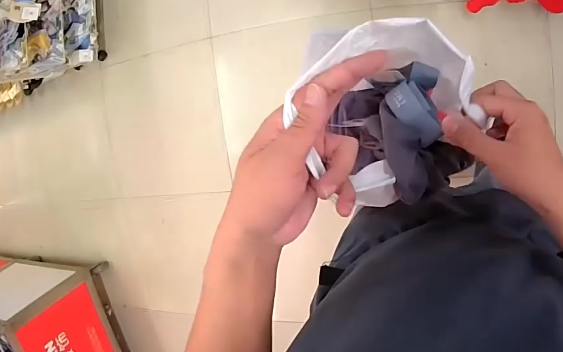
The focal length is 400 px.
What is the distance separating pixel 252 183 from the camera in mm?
270

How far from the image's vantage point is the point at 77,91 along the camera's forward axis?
1776 mm

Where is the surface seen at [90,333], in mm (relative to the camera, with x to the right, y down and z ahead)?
(-937, 728, 1665)

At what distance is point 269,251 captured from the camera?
1.011ft

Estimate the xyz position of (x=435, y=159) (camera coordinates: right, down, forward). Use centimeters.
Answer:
(15.6, -1.7, 38.8)

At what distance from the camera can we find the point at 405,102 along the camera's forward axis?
379 millimetres

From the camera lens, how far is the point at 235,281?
11.91 inches

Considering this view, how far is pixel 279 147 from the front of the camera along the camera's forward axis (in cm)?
26.3

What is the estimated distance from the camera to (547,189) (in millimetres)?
264

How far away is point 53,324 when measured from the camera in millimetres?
1547

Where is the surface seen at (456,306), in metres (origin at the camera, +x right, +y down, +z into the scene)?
(0.121, 0.092, 0.253)

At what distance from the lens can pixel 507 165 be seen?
283mm
